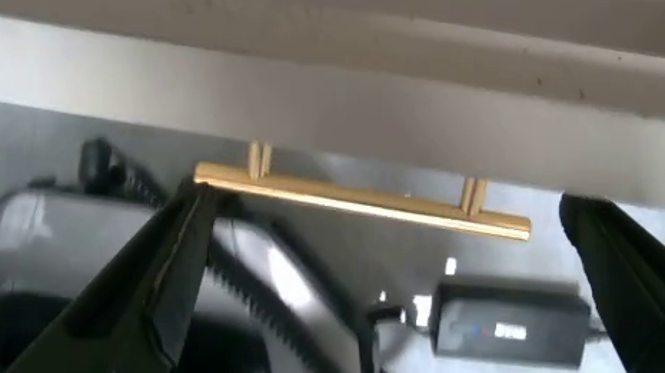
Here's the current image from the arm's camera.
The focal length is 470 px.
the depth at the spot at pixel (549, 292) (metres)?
0.639 m.
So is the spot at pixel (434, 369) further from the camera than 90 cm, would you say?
No.
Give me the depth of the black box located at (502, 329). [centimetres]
61.9 cm.
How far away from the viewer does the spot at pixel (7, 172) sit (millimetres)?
733 mm.
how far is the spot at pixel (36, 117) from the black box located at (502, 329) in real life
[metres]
0.724 m.
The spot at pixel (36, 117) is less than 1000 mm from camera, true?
Yes.
